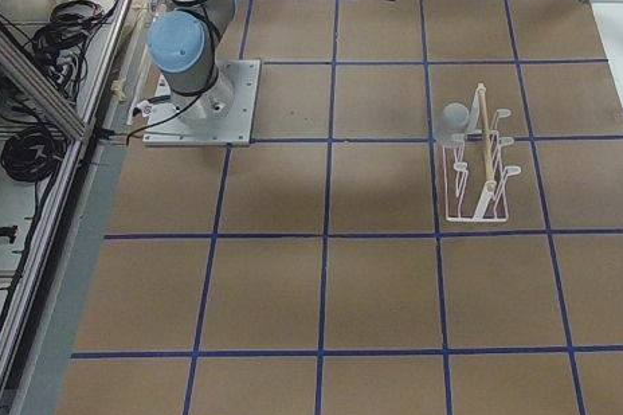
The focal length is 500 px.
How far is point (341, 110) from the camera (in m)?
1.223
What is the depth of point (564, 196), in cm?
109.9
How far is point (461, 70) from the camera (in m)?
1.279
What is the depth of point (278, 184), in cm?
112.2
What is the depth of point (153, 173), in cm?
113.8
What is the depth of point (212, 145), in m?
1.176
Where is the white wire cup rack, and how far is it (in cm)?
(474, 176), 112.7 cm
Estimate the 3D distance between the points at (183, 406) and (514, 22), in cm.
119.6
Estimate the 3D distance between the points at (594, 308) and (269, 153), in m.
0.772
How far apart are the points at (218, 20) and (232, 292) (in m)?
0.589
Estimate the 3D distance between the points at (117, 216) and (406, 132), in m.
0.673
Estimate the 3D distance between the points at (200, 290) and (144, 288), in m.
0.116
